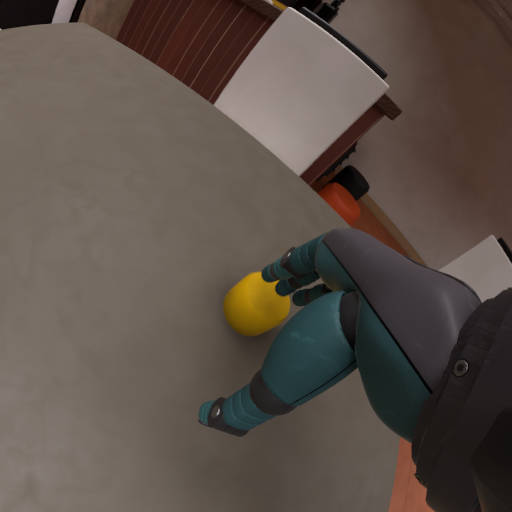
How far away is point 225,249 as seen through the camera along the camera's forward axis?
0.288 meters

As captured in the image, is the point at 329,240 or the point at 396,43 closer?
the point at 329,240

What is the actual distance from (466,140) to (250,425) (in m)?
3.707

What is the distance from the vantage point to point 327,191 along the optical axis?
1.723 metres

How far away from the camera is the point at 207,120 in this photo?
429 millimetres

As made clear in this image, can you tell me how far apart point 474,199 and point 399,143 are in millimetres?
1345

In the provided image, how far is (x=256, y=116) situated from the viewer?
102.2cm

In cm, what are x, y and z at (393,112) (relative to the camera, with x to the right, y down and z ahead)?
(77.9, -81.3, 118.9)

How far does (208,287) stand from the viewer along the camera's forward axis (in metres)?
0.248

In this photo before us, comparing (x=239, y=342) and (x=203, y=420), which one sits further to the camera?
(x=239, y=342)

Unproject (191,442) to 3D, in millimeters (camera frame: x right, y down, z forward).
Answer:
(-48, 140, 158)

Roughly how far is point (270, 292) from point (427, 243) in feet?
12.903

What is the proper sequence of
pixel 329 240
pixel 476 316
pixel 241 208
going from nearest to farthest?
pixel 476 316, pixel 329 240, pixel 241 208

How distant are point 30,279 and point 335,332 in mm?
208

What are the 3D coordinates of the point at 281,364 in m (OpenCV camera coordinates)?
(0.009, 0.038, 0.085)

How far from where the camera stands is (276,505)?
0.155 metres

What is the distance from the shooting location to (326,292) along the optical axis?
174mm

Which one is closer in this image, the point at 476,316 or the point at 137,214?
the point at 476,316

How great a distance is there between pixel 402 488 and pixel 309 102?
2355mm

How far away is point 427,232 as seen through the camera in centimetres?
317.8

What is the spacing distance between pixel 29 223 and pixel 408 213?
379.8 centimetres

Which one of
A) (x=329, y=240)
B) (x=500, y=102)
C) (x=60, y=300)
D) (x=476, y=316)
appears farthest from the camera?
(x=500, y=102)

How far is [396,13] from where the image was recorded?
1729 mm
